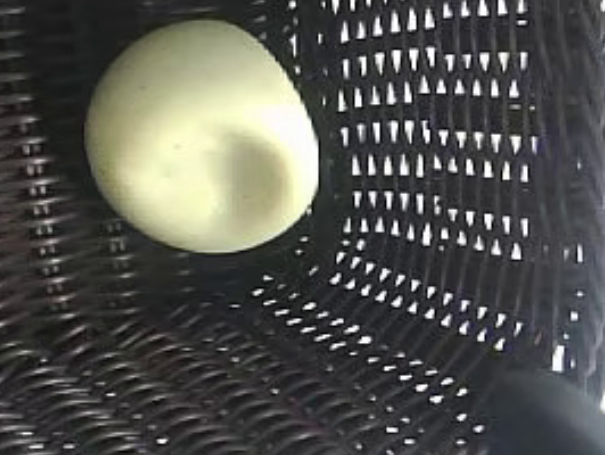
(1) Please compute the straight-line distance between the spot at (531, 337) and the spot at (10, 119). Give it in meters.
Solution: In the real scene, the spot at (531, 337) and the spot at (10, 119) are separated by 0.149 meters, point to point.
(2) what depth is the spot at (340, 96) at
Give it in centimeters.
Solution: The spot at (340, 96) is at a depth of 35.9 centimeters.
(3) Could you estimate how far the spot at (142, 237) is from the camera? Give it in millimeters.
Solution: The distance between the lens and the spot at (142, 237) is 336 millimeters.
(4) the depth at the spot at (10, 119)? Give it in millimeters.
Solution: The depth of the spot at (10, 119) is 302 millimeters.
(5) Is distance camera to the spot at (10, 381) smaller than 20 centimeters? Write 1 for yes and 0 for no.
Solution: 0
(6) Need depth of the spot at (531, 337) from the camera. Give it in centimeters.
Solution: In this image, the depth of the spot at (531, 337) is roughly 32.3 centimeters.
